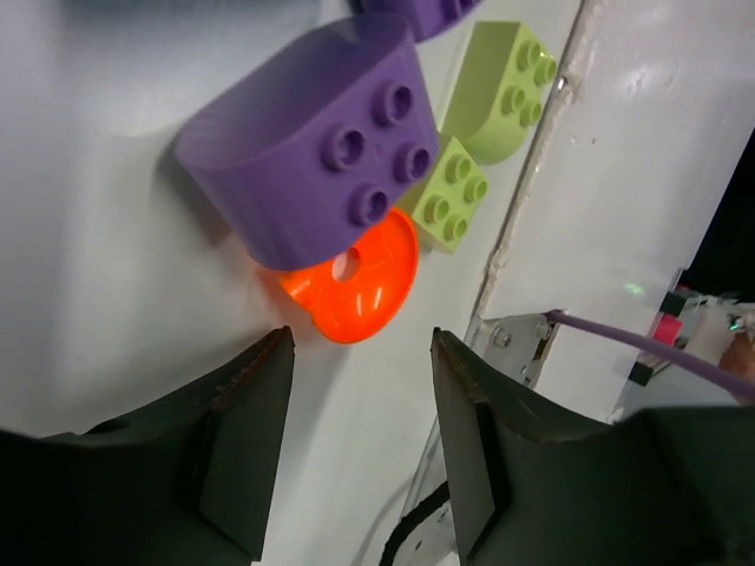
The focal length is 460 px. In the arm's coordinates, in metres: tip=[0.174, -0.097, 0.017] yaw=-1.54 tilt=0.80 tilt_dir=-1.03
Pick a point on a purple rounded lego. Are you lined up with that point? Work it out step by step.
Purple rounded lego: pixel (304, 152)
Going straight down, the gripper lands at: (350, 334)
Error right in the image ≈ -0.025 m
Error up in the image ≈ 0.067 m
Image right, in the arm's axes = (cos(yaw), sin(yaw)) = (cos(-1.54), sin(-1.54)) = (0.031, -1.000)
Image up, in the arm's axes = (-sin(yaw), cos(yaw)) = (1.000, 0.031)
Move = error right × image right + error up × image up = -0.025 × (0.031, -1.000) + 0.067 × (1.000, 0.031) = (0.066, 0.027) m
Target = tip + move = (0.174, -0.097) + (0.066, 0.027) = (0.240, -0.070) m
Length of the move = √(0.066² + 0.027²) = 0.071 m
Lined up (within 0.02 m)? 0.071 ≥ 0.02, so no
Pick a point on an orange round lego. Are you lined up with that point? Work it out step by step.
Orange round lego: pixel (352, 294)
Going straight down, the gripper lands at: (350, 334)
Error right in the image ≈ 0.004 m
Error up in the image ≈ 0.012 m
Image right, in the arm's axes = (cos(yaw), sin(yaw)) = (cos(-1.54), sin(-1.54)) = (0.031, -1.000)
Image up, in the arm's axes = (-sin(yaw), cos(yaw)) = (1.000, 0.031)
Move = error right × image right + error up × image up = 0.004 × (0.031, -1.000) + 0.012 × (1.000, 0.031) = (0.012, -0.004) m
Target = tip + move = (0.174, -0.097) + (0.012, -0.004) = (0.186, -0.101) m
Length of the move = √(0.012² + (-0.004)²) = 0.013 m
Lined up (within 0.02 m)? 0.013 < 0.02, so yes
